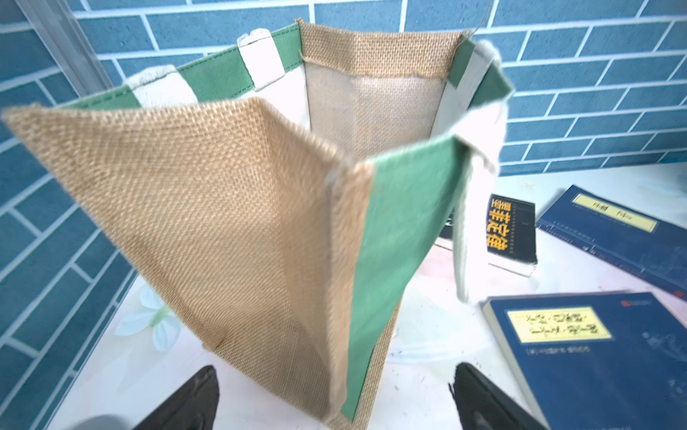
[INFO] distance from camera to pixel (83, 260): 338 millimetres
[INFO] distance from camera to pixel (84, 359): 305 millimetres
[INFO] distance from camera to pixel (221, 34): 310 millimetres
